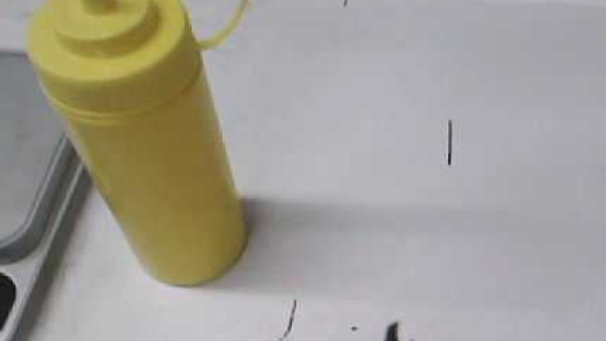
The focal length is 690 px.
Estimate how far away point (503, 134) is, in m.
0.457
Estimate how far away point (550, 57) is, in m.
0.498
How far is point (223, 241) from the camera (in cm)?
37.4
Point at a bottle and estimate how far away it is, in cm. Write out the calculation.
Pixel: (113, 50)
Edges: (69, 136), (204, 79)
Size in the image = √((204 − 69)² + (136 − 79)²) = 147 px
Real size ≈ 6.0 cm
Depth = focal length × real size / size in the image = 690 × 6.0 / 147 = 28.2 cm
